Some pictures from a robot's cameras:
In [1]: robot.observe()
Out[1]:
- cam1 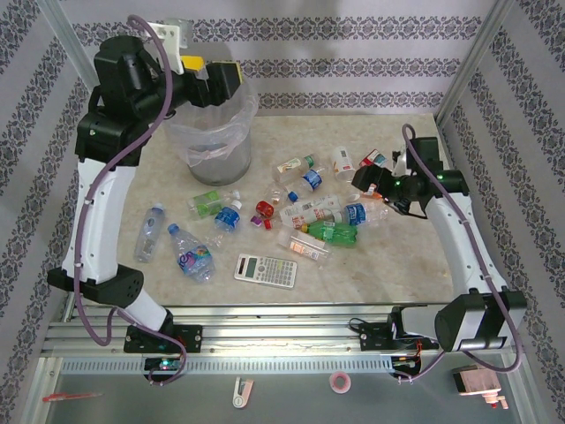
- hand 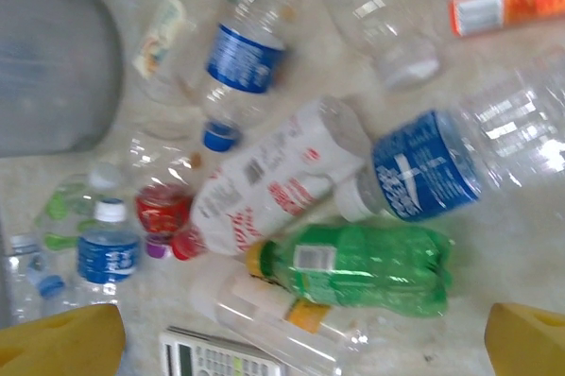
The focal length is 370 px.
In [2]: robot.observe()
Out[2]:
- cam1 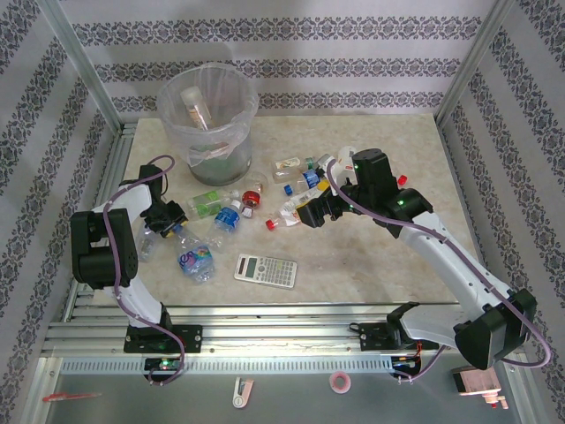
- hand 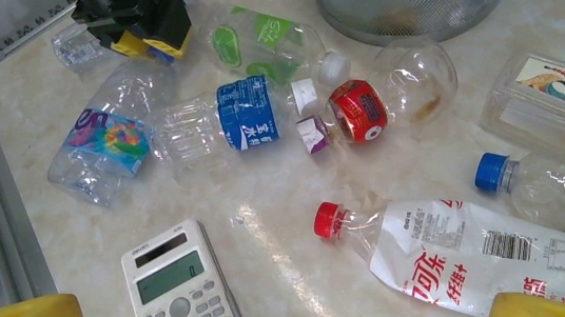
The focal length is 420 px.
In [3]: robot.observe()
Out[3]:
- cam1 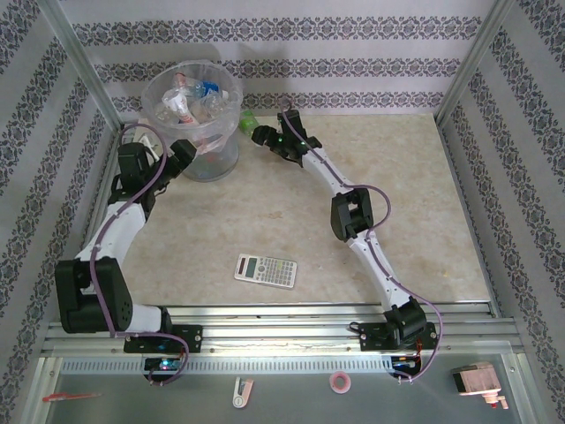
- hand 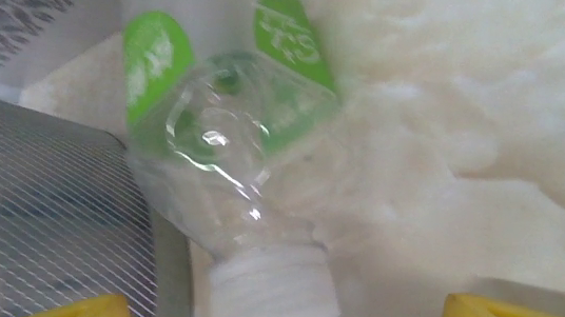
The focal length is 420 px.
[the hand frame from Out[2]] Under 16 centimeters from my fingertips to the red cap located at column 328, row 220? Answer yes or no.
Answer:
No.
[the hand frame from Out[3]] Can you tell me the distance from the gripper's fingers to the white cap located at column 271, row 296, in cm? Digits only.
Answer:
0.5
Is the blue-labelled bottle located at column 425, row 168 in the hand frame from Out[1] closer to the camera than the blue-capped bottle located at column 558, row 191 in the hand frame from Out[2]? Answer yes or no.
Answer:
Yes.
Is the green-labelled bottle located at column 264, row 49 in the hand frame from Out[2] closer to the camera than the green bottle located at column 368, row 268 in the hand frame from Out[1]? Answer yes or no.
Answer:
No.
